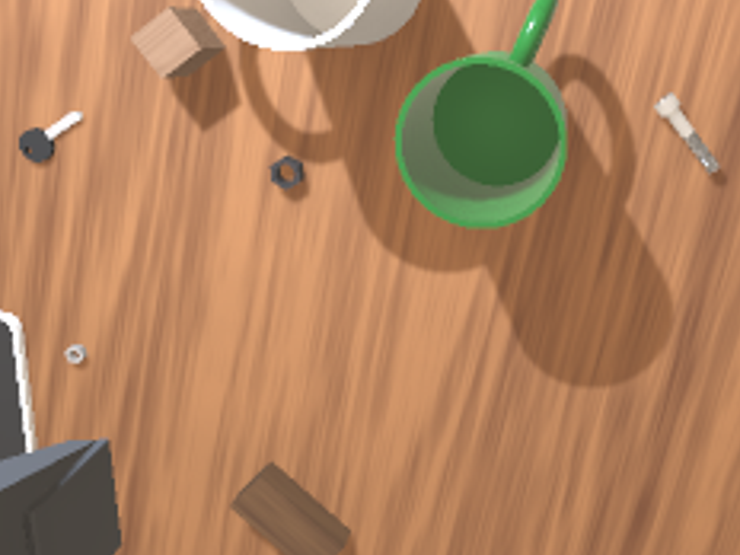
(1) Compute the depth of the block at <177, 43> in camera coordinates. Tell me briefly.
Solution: It's about 17.4 inches away.
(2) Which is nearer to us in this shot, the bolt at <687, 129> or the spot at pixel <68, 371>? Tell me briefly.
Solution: the bolt at <687, 129>
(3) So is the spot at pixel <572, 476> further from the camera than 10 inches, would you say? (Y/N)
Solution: Y.
